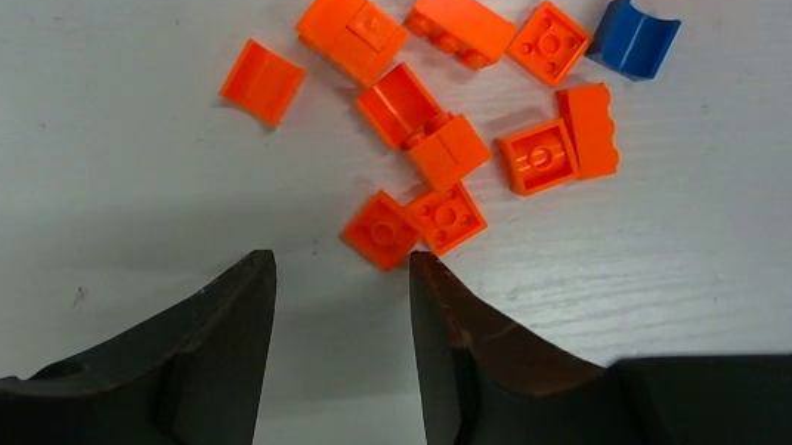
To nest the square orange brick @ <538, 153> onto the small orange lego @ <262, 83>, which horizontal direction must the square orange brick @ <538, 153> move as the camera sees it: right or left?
left
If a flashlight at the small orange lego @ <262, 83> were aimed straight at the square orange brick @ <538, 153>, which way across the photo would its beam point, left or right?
right
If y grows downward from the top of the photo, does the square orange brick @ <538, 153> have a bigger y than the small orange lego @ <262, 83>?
yes
